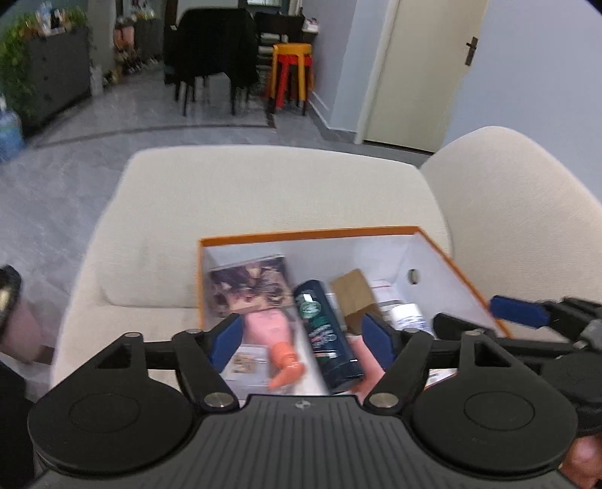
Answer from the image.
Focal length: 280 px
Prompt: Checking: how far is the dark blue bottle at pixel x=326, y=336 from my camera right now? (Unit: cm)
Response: about 26.8 centimeters

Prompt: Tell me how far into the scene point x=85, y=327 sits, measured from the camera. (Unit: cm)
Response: about 28.5 centimeters

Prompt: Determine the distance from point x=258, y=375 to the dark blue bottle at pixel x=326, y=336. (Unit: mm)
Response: about 77 millimeters

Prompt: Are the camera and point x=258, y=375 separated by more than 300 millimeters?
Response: nope

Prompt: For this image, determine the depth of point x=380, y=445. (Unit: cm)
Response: about 4.5 centimeters

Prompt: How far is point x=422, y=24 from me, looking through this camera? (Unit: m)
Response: about 1.176 meters

